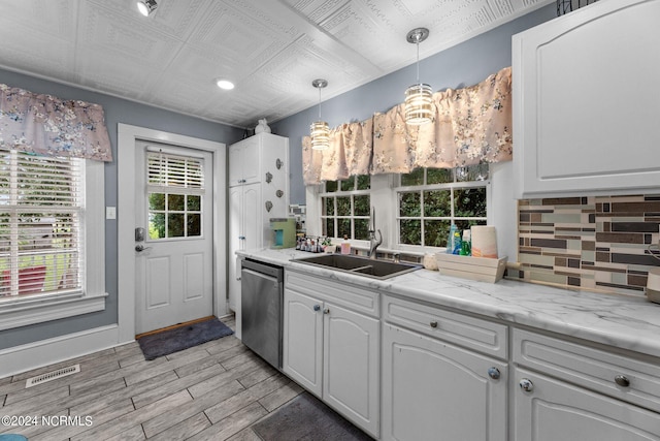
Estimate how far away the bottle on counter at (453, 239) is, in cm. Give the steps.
Edge pixels: (455, 224), (452, 254)
True size ≈ 19.5 cm
Size in pixels = √((455 − 452)² + (254 − 224)²) = 30 px
Focal length ≈ 280 px
Depth = focal length × true size ÷ size in pixels = 280 × 19.5 ÷ 30 = 182.0 cm
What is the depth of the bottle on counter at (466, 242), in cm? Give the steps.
Edge pixels: (465, 229), (465, 256)
True size ≈ 16.4 cm
Size in pixels = 256 − 229 = 27 px
Depth = focal length × true size ÷ size in pixels = 280 × 16.4 ÷ 27 = 170.1 cm
